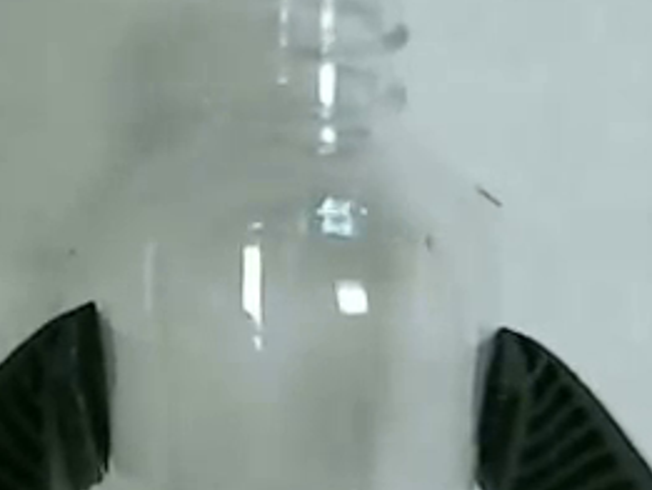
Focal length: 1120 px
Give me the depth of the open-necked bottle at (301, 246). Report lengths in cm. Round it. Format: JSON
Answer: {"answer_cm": 13}
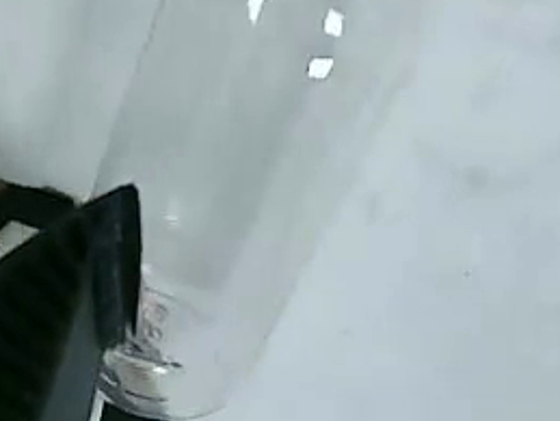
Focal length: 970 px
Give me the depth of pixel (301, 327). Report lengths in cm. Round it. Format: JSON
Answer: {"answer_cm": 22}
